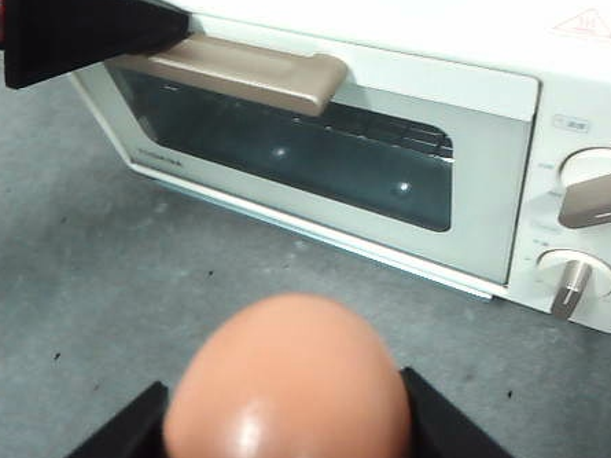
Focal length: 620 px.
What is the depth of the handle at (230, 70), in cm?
28.6
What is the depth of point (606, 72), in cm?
21.5
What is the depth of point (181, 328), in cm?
43.1
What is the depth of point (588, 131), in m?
0.236
